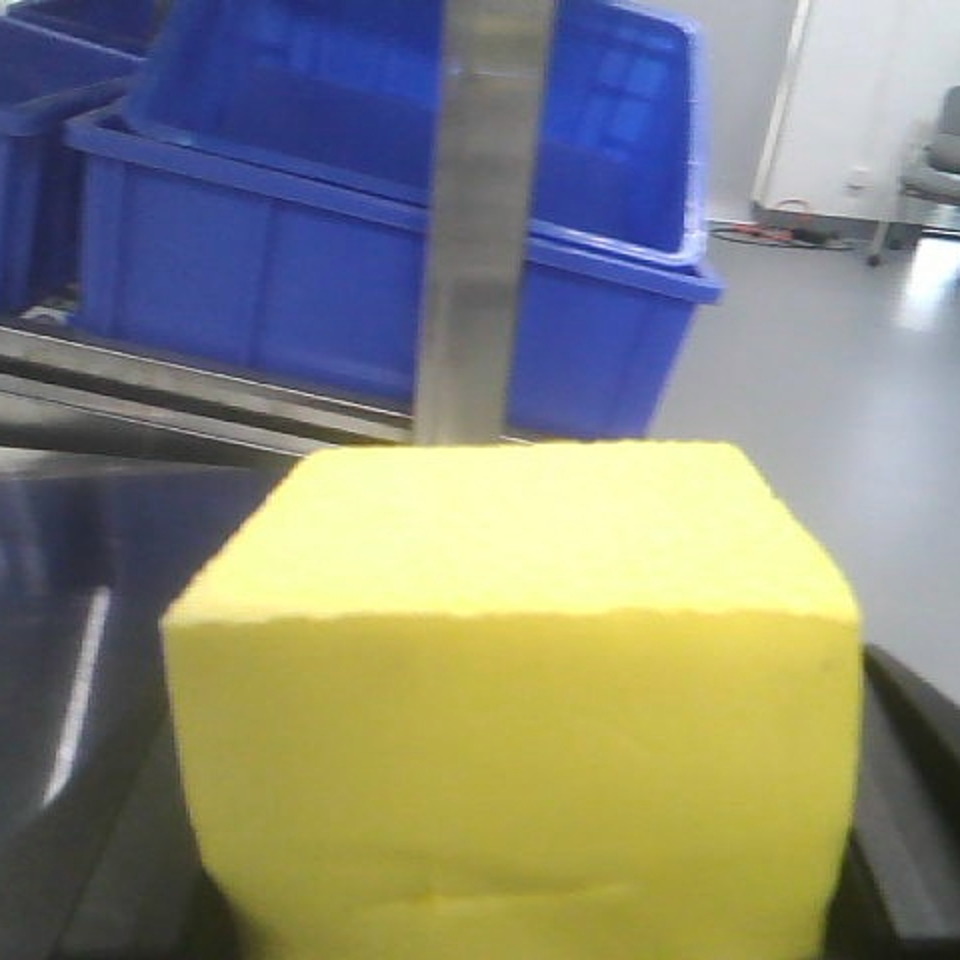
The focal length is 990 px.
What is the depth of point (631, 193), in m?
0.953
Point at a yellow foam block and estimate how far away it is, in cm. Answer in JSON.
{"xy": [525, 683], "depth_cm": 7.5}
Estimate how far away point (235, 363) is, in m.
0.711
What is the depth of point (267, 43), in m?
0.875
